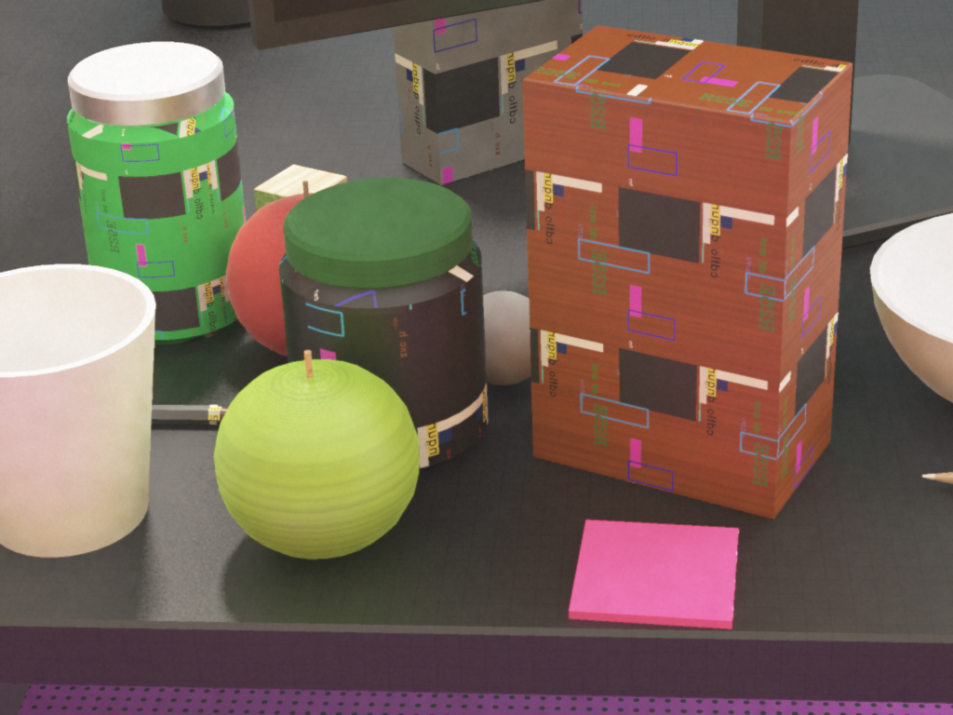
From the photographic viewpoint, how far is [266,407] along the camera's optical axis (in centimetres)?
68.8

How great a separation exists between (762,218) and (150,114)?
0.279 metres

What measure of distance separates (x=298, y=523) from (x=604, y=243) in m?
0.151

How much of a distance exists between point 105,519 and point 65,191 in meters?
0.340

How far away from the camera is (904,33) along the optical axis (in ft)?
3.856

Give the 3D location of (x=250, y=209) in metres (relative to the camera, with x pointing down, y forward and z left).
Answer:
(-0.075, 0.990, 0.115)

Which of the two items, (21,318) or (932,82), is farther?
(932,82)

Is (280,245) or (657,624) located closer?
(657,624)

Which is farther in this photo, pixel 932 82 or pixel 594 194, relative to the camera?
pixel 932 82

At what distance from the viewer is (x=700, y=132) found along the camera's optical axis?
0.668m

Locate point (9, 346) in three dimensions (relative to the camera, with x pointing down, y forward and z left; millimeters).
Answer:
(-4, 750, 181)

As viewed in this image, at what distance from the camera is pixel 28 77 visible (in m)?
1.169

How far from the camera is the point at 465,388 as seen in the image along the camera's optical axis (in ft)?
2.483

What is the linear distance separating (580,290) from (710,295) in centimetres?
5.3

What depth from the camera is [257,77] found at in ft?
3.785

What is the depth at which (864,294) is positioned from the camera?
0.883 meters

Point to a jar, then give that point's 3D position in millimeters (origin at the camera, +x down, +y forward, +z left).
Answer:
(394, 300), at (-21, 723, 31)

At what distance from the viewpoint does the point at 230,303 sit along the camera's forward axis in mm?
866
